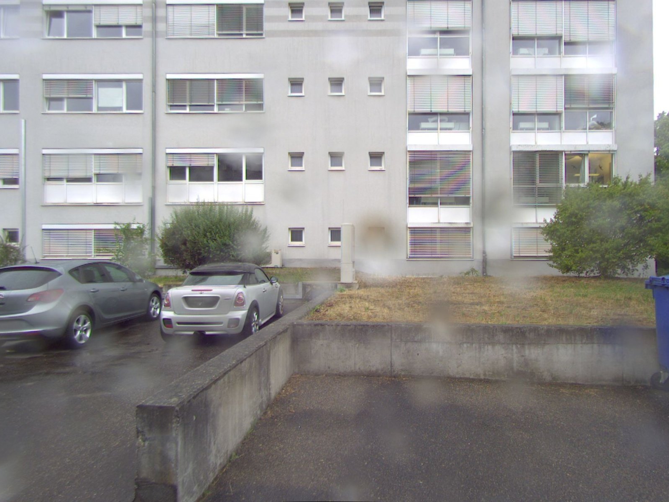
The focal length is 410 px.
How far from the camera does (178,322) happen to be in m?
6.90

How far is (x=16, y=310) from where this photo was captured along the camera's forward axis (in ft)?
21.2

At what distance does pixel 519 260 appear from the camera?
57.0 feet

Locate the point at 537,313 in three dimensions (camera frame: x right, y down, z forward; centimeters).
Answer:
(302, 89, 613)

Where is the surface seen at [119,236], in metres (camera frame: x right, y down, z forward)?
(-8.16, -0.50, 15.55)

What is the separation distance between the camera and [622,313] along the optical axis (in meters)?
5.95

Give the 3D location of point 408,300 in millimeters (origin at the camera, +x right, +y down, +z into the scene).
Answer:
(1402, 893, 7794)

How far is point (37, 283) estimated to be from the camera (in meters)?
6.59

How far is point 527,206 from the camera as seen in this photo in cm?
1747

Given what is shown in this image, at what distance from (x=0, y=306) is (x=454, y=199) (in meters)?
17.9

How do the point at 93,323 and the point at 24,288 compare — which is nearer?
the point at 24,288

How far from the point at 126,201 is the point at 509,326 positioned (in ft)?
54.8

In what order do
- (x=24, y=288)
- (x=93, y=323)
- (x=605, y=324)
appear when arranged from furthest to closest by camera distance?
(x=93, y=323)
(x=24, y=288)
(x=605, y=324)

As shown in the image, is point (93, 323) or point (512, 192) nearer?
point (93, 323)

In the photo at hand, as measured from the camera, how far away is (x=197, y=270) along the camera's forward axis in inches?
279

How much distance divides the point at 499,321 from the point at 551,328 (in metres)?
0.59

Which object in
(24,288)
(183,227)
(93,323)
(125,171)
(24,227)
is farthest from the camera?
(125,171)

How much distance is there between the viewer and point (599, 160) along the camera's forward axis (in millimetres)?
20707

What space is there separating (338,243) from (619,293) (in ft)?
20.9

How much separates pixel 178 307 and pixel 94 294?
1806 millimetres

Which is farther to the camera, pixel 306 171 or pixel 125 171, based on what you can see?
pixel 125 171

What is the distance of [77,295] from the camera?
7.11 meters

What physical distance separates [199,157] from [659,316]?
53.9 feet
